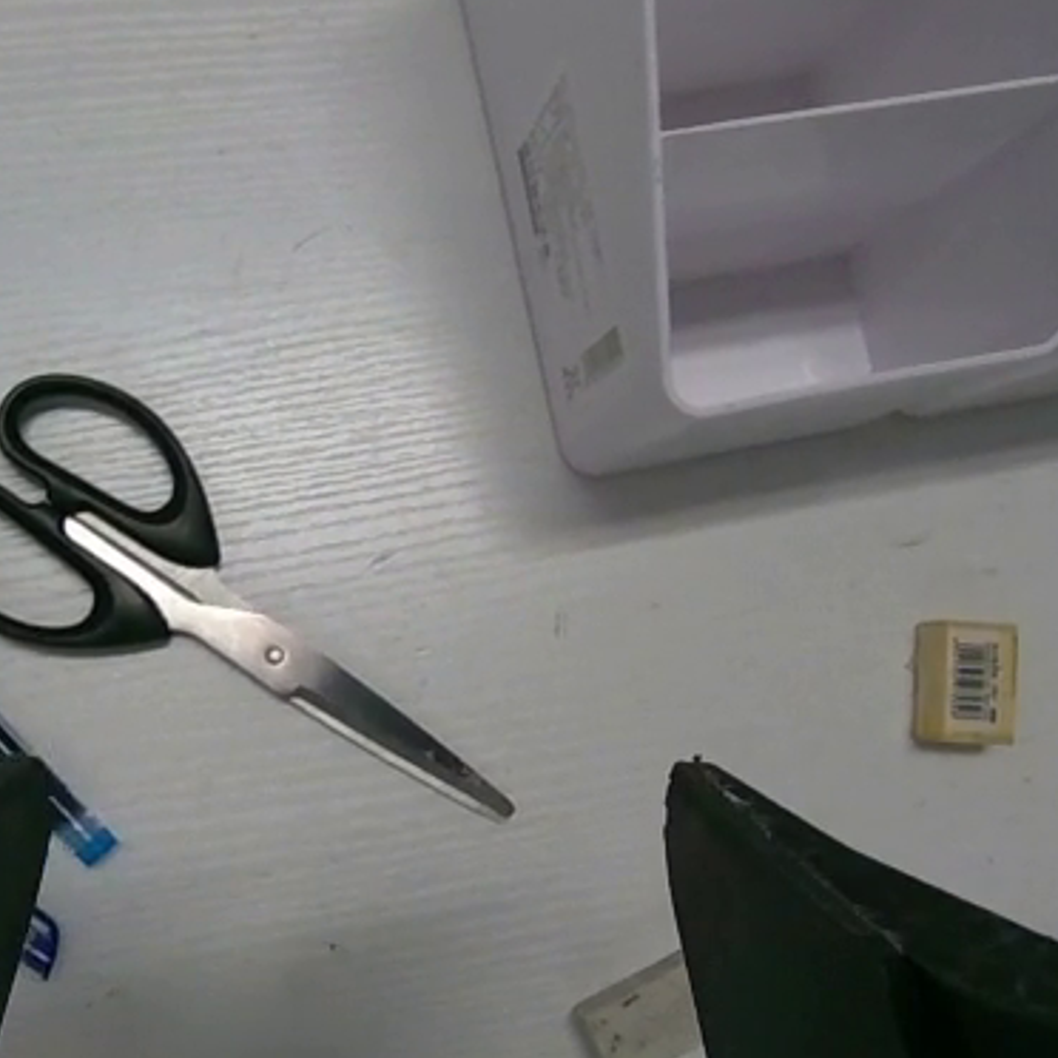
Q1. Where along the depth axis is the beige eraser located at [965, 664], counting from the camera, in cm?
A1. Maybe 29.2 centimetres.

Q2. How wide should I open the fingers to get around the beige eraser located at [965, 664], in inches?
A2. 1.0 inches or so.

